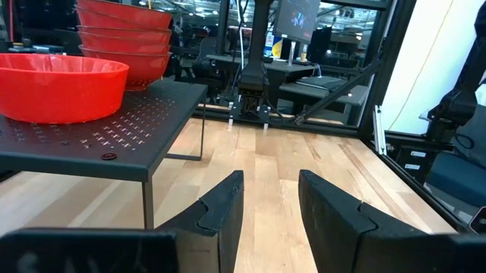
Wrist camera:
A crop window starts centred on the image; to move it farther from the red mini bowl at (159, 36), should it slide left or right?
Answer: right
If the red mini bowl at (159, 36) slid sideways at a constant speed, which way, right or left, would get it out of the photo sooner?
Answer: left
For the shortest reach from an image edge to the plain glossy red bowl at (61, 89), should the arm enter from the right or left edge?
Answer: left
